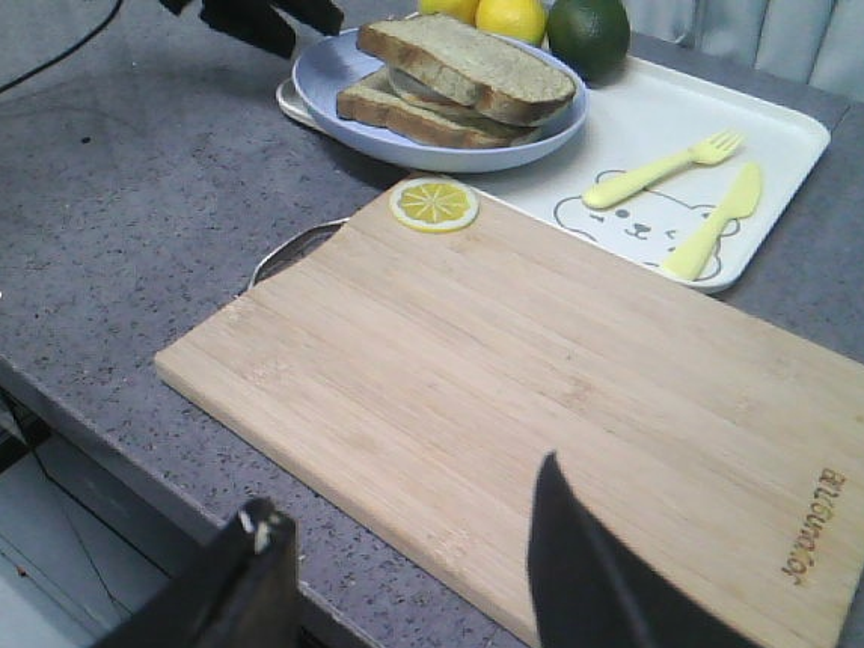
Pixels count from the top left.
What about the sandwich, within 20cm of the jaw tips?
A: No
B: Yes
A
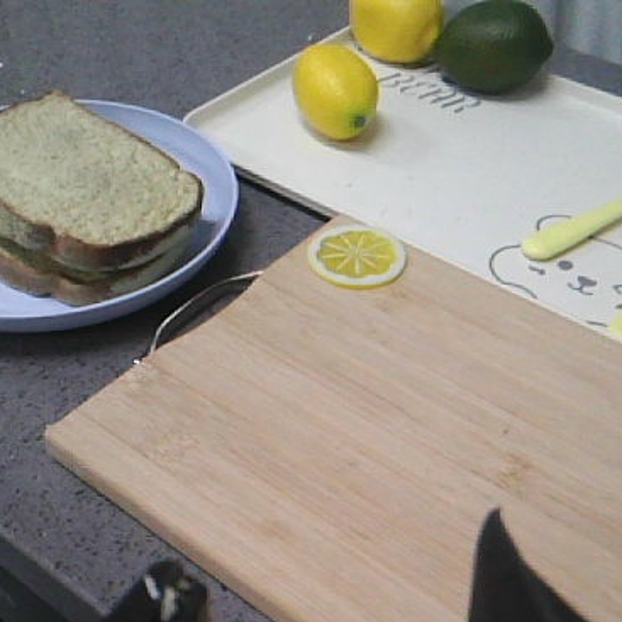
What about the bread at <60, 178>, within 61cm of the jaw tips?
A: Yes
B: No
A
